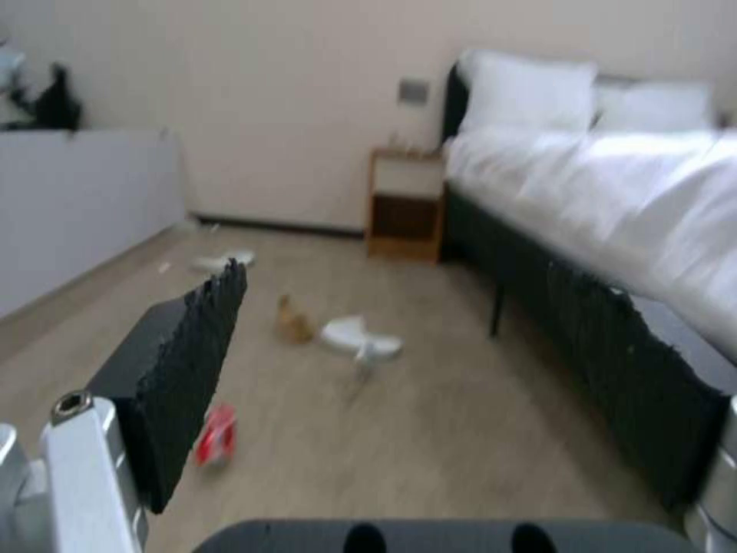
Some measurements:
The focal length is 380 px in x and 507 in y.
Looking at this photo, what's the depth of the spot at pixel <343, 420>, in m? ~0.92 metres
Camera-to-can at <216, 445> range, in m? ~0.74 metres
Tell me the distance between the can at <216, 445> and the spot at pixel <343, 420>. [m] ~0.30 metres
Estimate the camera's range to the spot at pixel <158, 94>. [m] ~2.11 metres
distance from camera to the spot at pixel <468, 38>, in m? ~2.14 metres
